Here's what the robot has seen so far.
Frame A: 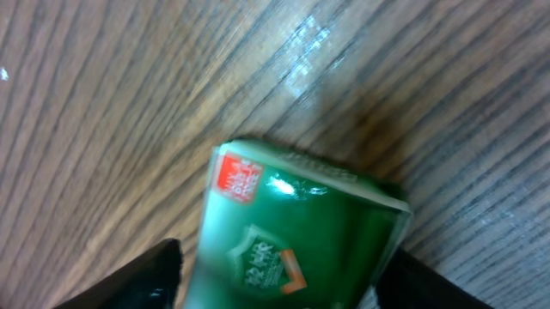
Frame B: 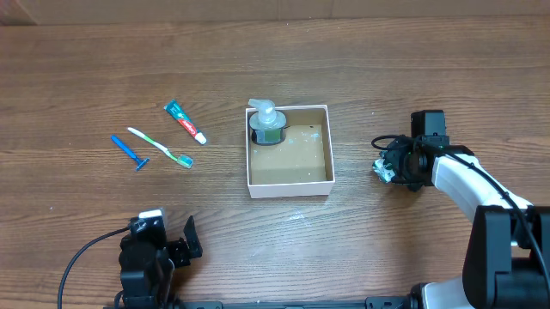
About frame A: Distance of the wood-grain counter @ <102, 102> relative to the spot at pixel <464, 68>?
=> 0.132 meters
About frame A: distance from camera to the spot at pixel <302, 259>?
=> 0.072 meters
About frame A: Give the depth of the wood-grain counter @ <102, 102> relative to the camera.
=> 0.116 meters
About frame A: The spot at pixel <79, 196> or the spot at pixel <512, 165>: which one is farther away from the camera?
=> The spot at pixel <79, 196>
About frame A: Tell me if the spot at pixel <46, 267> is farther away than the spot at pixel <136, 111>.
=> Yes
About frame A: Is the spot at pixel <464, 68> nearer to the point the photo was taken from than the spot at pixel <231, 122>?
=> Yes
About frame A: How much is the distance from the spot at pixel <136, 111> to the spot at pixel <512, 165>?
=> 0.131 meters
